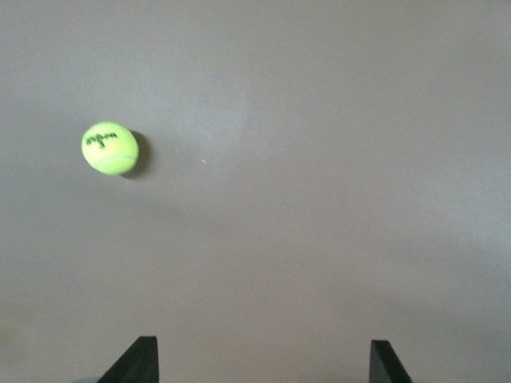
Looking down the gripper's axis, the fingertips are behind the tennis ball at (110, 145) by 310 mm.
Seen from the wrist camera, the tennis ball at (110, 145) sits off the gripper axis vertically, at 136 mm up.
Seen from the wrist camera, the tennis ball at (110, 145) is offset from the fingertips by 218 mm to the left.
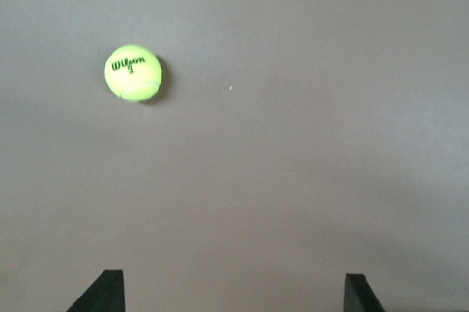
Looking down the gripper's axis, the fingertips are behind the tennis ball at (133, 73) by 295 mm.
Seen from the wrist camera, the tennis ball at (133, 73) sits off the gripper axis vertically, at 132 mm up.
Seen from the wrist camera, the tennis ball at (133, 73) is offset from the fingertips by 139 mm to the left.
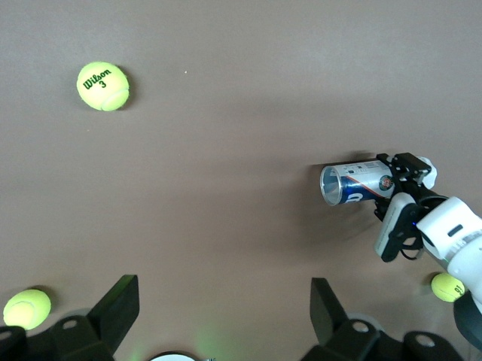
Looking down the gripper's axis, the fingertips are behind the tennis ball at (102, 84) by 248 mm.
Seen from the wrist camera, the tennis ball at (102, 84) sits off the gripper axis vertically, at 177 mm up.
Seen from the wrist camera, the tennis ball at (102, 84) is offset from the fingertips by 182 mm to the left.
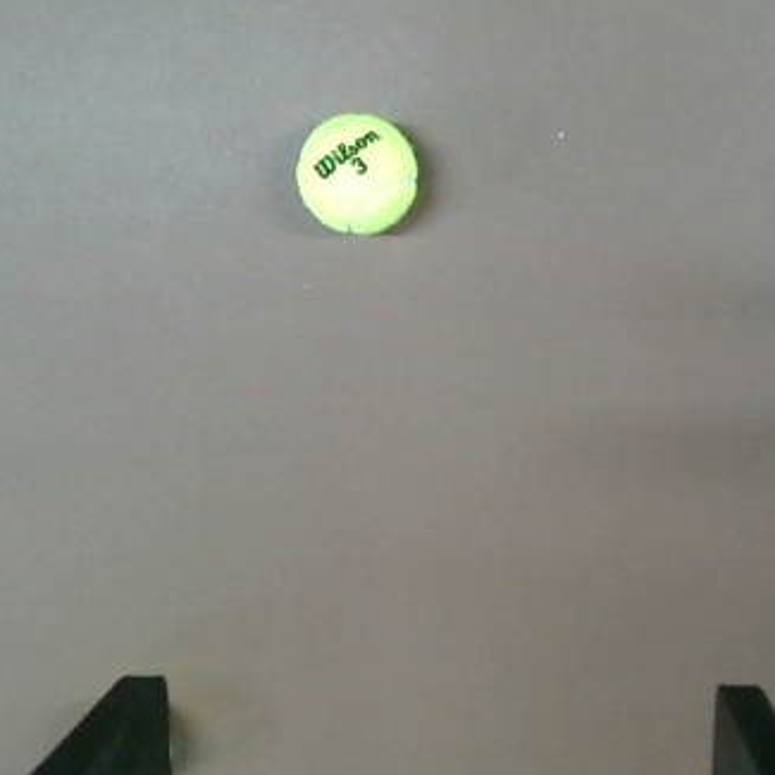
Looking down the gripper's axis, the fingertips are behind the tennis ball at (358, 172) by 358 mm.
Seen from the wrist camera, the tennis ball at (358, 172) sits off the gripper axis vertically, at 149 mm up.
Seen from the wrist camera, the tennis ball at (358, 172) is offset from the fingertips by 69 mm to the left.
